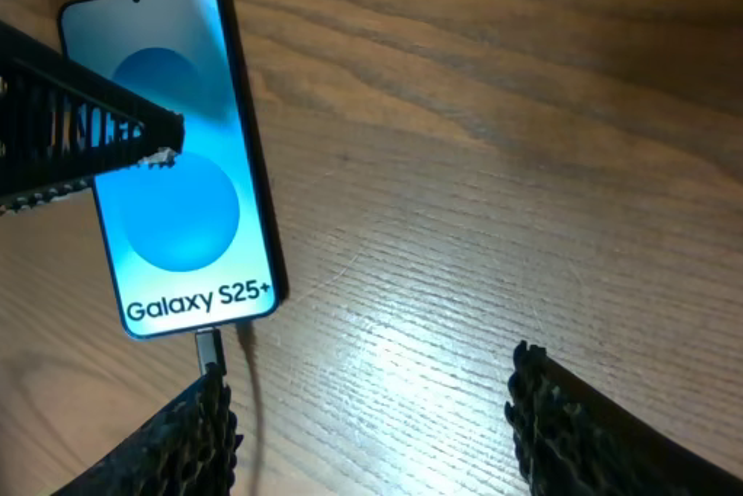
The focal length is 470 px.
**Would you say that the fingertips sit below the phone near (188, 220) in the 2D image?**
yes

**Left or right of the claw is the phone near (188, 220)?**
left

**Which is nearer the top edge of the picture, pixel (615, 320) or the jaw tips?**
pixel (615, 320)

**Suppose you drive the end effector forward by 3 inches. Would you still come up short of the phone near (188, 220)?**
yes

